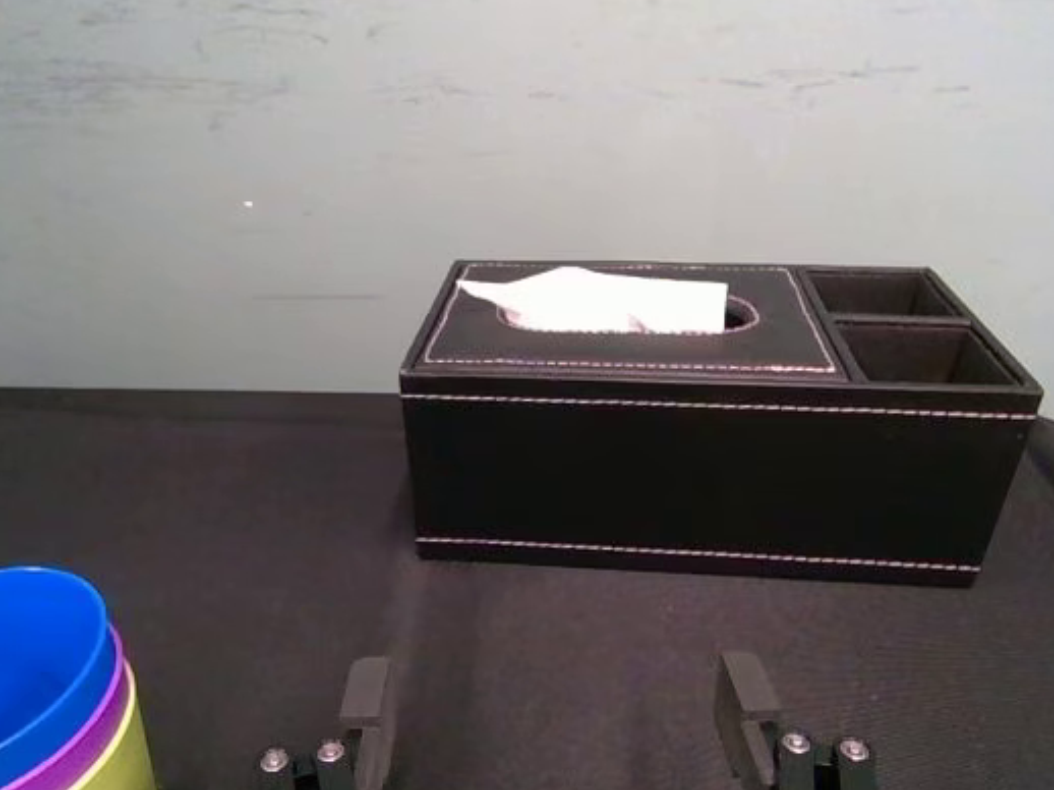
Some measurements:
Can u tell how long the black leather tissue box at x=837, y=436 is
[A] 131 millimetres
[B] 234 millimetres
B
